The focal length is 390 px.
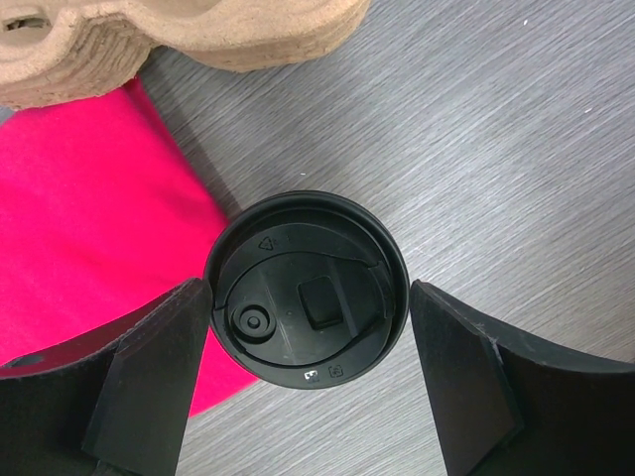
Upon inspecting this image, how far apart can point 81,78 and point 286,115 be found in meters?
0.11

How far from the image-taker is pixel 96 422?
0.07 m

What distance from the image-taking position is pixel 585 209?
9.59 inches

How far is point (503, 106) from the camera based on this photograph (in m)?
0.23

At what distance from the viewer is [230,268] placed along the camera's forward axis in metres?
0.14

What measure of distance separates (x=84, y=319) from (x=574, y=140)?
0.33 m

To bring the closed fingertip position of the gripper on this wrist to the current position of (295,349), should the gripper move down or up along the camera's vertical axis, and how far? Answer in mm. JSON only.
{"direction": "down", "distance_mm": 23}

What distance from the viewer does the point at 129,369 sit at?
0.08 metres

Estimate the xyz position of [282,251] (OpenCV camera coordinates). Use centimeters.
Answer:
(-1.3, 0.4, 13.8)

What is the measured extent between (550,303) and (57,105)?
32.2 centimetres

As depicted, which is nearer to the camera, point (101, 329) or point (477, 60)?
point (101, 329)

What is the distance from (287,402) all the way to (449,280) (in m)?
0.15

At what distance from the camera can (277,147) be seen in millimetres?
242

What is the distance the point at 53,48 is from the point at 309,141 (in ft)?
0.44

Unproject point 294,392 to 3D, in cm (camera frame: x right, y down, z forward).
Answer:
(-1.8, 11.0, 28.2)

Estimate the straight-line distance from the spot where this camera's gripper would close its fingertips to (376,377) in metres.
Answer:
0.16

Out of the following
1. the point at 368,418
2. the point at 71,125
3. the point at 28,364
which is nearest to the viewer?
the point at 28,364

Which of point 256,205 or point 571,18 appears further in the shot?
point 571,18

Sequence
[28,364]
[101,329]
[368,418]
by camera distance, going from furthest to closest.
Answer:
1. [368,418]
2. [101,329]
3. [28,364]

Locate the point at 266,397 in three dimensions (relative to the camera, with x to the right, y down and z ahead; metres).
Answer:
(-0.038, 0.115, 0.283)

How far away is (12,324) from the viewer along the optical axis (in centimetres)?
25.0

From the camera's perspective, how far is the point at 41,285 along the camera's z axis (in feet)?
0.79

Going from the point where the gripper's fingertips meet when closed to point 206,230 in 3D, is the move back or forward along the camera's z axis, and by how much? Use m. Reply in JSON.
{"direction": "forward", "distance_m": 0.085}

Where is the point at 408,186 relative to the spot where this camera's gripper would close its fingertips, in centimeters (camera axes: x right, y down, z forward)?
(6.0, -5.2, 9.5)

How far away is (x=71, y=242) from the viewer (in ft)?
0.77

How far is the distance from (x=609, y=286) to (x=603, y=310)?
0.02 metres

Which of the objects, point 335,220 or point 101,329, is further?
point 335,220
